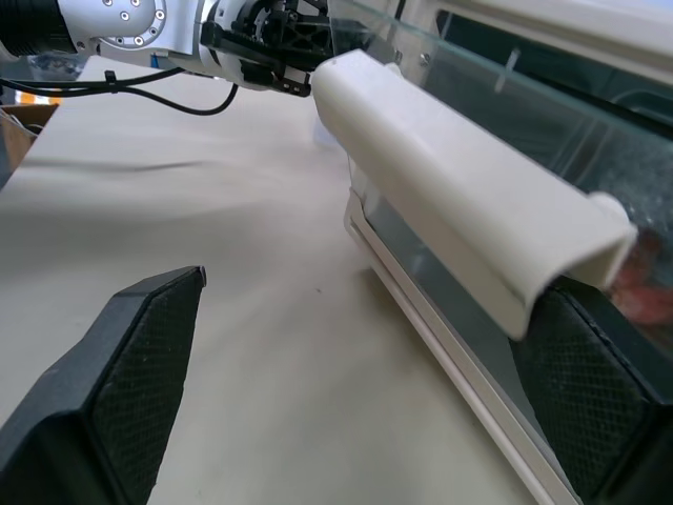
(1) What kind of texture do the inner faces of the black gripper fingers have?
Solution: A fine grid-like mesh texture
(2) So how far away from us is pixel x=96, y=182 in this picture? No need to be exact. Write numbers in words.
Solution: three hundred thirty-nine millimetres
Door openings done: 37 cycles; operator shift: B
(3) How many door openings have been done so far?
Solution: 37 cycles
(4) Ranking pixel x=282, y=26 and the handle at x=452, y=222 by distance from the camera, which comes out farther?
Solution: pixel x=282, y=26
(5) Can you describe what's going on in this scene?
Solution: A gripper with black fingers is at the white handle of a glass-fronted appliance that looks like a small oven, sitting on a pale tabletop. Something reddish can be seen behind the glass. Another robot arm, silver and black with dark cables, is in the background.
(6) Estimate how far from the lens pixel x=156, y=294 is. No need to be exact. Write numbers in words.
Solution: seventy-seven millimetres
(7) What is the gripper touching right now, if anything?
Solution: A white oven-style door handle
